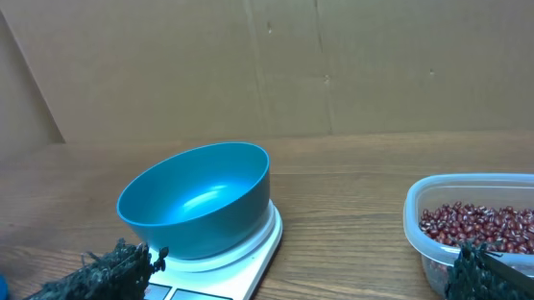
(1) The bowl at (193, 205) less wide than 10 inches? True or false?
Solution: True.
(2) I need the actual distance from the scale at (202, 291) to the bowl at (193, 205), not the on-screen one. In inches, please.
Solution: 5.2 inches.
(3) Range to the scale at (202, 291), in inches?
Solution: 12.0 inches.
